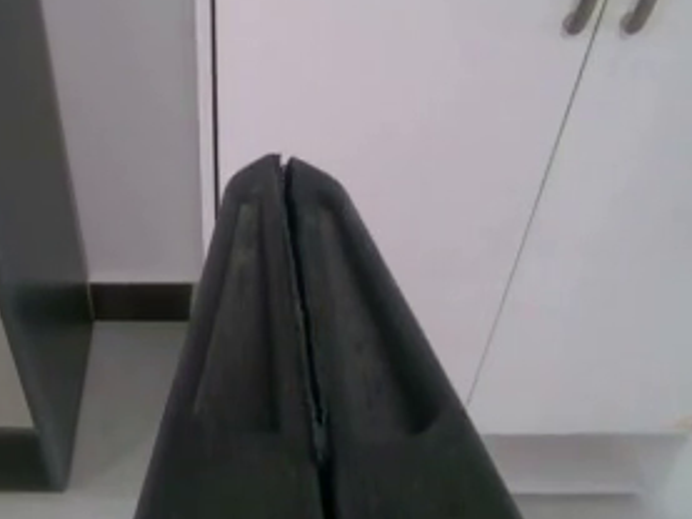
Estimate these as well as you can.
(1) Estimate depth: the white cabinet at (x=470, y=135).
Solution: 667 mm
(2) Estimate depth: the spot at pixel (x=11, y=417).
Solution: 891 mm
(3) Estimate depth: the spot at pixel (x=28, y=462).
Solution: 1008 mm
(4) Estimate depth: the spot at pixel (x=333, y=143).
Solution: 653 mm
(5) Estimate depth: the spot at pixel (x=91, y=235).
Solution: 1123 mm
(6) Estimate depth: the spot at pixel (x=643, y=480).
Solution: 1132 mm
